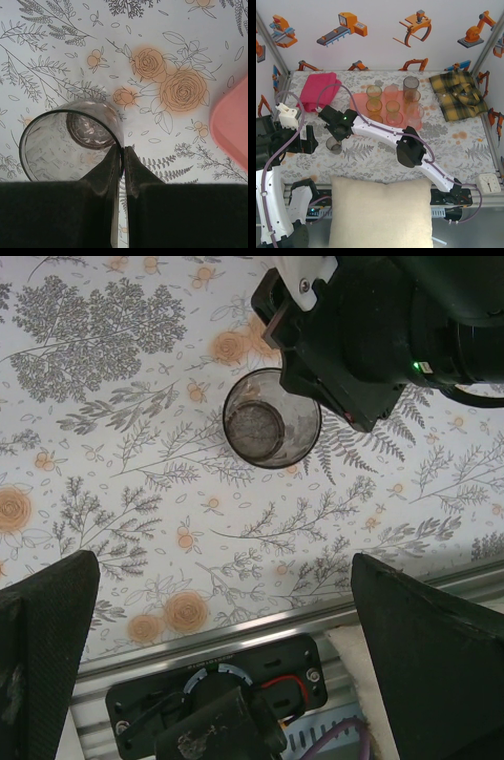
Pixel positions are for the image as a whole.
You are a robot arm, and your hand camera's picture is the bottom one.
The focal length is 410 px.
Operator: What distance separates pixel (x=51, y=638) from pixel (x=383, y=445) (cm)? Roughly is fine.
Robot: 36 centimetres
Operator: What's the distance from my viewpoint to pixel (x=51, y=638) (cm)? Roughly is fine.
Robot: 10 centimetres
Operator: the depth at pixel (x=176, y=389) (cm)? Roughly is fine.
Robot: 36 centimetres
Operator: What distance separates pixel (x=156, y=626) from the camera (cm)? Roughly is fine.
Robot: 37 centimetres
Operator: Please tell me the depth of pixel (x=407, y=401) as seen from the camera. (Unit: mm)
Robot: 402 millimetres
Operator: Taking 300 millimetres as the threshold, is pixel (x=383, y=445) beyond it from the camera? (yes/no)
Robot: yes
